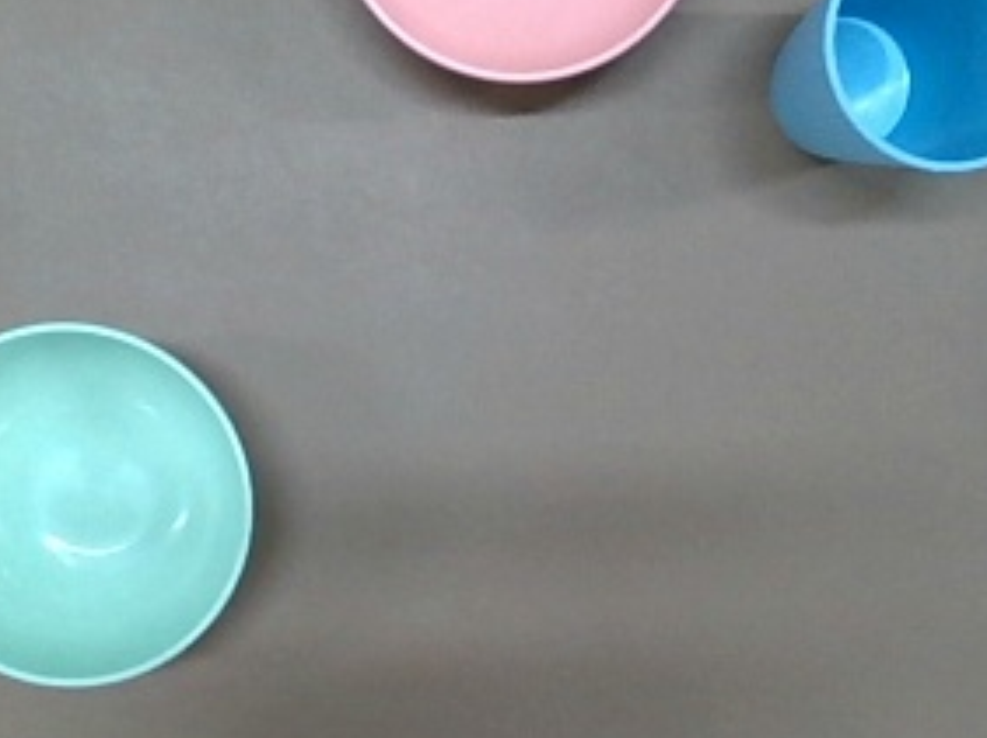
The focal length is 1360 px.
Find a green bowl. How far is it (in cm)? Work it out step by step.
Position in the image: (71, 480)
Edge pixels: (68, 323), (68, 683)
Size in the image = 683 − 323 = 360 px
Actual size ≈ 13.8 cm
Depth = focal length × actual size ÷ size in the image = 1360 × 13.8 ÷ 360 = 52.1 cm
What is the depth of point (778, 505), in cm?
54.9
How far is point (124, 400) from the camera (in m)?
0.53
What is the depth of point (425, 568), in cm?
55.3
